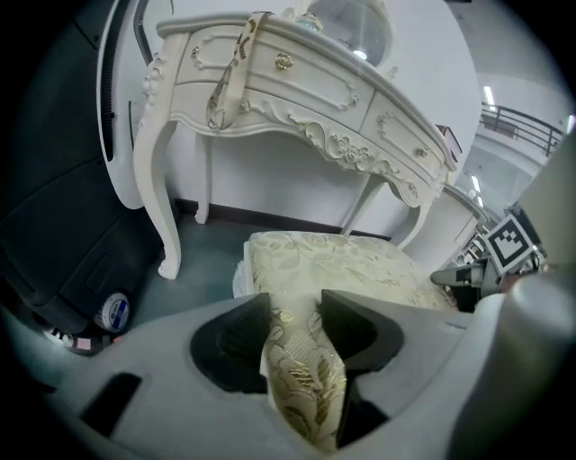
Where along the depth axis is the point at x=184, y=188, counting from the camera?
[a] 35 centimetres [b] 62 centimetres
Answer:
b
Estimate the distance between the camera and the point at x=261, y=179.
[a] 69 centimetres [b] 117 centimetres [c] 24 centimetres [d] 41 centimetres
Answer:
a
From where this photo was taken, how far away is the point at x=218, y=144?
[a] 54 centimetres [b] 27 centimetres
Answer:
a
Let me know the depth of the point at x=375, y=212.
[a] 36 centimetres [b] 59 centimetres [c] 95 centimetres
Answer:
c
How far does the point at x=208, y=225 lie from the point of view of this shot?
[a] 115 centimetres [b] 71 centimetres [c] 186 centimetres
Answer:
b
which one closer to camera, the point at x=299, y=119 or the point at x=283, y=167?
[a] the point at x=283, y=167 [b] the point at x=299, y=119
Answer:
b
